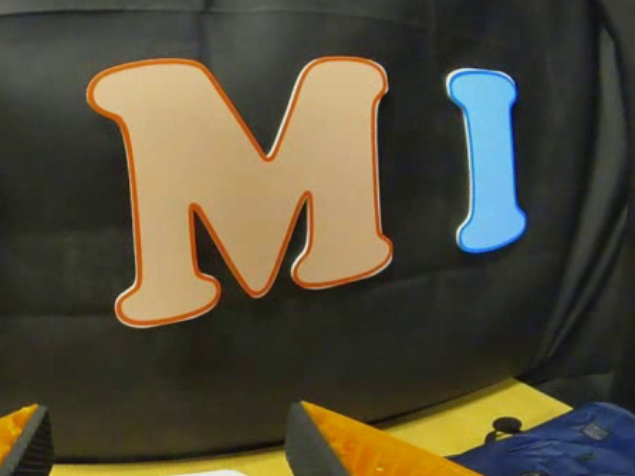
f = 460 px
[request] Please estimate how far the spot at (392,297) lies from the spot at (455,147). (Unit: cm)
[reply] 23.9
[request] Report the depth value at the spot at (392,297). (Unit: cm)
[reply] 59.7
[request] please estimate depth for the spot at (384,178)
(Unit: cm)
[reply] 54.7
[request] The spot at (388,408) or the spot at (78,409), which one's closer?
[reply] spot at (78,409)
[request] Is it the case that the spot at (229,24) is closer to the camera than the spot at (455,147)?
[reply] yes
